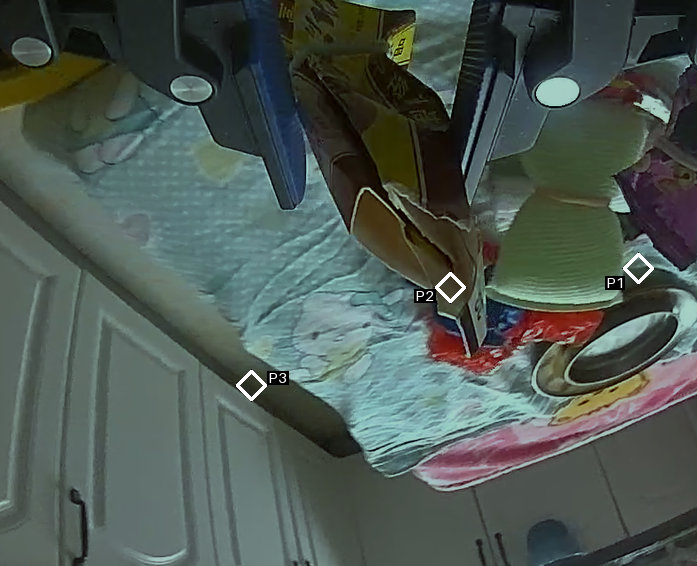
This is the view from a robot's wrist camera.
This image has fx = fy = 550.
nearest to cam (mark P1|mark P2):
mark P2
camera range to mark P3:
1.520 metres
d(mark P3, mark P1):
1.249 metres
